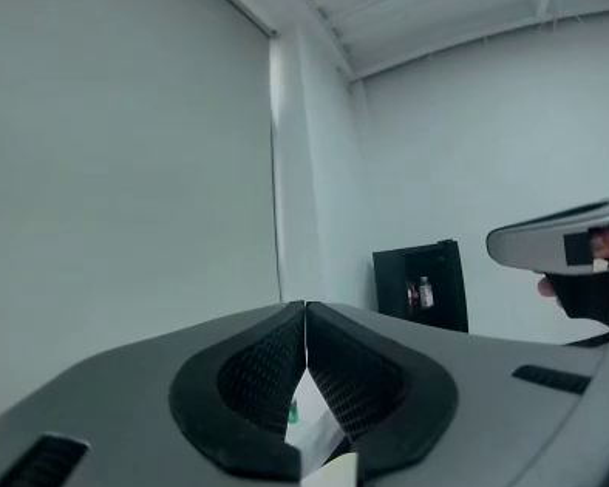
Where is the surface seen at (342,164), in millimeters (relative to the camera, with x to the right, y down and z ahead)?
(244, -495, 1409)

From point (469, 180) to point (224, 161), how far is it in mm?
1714

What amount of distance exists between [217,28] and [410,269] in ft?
5.650

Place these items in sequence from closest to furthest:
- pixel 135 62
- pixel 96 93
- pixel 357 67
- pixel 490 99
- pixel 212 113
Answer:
pixel 96 93
pixel 135 62
pixel 212 113
pixel 490 99
pixel 357 67

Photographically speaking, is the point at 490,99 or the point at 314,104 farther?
the point at 490,99

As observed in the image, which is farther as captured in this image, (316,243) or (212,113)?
(316,243)

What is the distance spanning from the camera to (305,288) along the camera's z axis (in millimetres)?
1075

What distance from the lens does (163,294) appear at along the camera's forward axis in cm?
64.3

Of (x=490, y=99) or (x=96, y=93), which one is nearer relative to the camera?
(x=96, y=93)

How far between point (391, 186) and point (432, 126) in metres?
0.619

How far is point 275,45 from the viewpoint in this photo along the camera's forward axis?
116.5 cm

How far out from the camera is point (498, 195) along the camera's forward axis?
141.3cm

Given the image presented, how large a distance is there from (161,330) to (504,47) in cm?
292.1

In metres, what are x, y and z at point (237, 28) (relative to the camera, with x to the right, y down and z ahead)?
(-0.386, -1.156, 0.906)

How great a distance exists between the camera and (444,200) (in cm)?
162.1

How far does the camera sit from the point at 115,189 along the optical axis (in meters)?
0.523

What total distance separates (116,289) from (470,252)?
198.7 cm

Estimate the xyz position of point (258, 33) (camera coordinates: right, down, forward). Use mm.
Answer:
(-300, -1300, 1070)

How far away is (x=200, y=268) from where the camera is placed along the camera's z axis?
2.493 feet

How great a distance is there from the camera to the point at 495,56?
123.3cm

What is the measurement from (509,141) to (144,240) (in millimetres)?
2268

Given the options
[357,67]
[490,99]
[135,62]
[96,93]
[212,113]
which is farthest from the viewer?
[357,67]

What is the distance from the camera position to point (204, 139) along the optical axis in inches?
30.77
